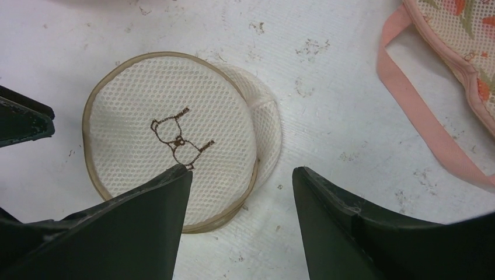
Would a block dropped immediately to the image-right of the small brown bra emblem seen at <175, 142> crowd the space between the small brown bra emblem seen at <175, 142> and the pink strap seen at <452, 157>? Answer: Yes
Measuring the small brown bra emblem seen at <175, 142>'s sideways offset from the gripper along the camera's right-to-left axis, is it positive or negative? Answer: Positive
